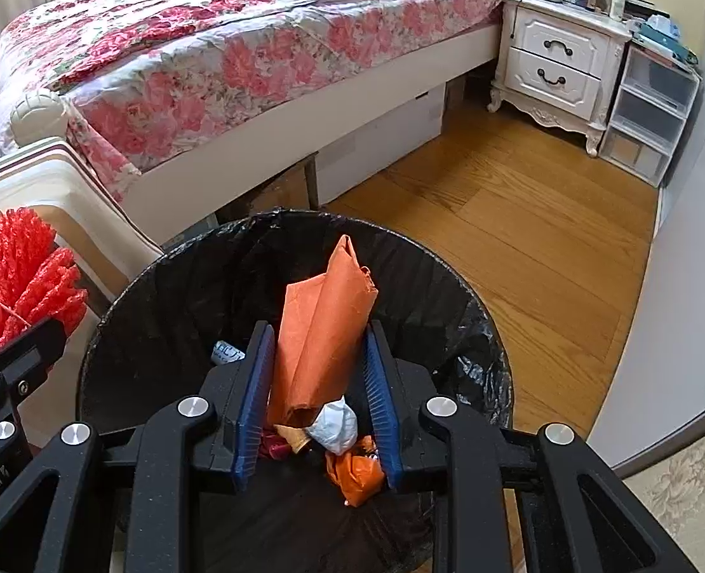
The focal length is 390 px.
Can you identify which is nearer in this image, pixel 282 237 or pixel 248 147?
pixel 282 237

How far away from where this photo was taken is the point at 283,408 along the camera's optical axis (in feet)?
0.348

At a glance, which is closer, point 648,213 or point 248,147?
point 248,147

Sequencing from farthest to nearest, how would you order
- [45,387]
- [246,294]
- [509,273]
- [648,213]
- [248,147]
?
1. [648,213]
2. [509,273]
3. [248,147]
4. [246,294]
5. [45,387]

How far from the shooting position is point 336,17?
704mm

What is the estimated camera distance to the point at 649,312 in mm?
750

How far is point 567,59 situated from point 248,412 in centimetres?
162.5

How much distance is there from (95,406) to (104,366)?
3.2 cm

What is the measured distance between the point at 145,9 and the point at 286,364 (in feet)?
3.187

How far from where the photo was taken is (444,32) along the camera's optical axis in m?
1.019

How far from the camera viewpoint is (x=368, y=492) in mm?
266

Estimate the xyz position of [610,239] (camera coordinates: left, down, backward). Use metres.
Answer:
(-0.832, -0.120, -1.054)

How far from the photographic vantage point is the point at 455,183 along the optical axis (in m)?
1.227

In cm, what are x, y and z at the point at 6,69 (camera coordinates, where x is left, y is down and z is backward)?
(90.6, -53.9, -60.1)

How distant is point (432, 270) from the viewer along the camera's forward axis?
0.890ft

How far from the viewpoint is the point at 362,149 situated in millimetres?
1118

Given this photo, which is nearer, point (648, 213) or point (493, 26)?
point (648, 213)

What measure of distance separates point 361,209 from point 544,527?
1126mm

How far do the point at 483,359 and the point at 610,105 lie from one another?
1530 mm

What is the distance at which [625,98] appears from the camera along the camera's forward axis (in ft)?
3.699

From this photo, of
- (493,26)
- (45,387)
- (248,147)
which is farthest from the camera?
(493,26)

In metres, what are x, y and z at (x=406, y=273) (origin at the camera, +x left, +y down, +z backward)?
(-0.039, -0.009, -0.282)

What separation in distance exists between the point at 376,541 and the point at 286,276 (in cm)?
21.5
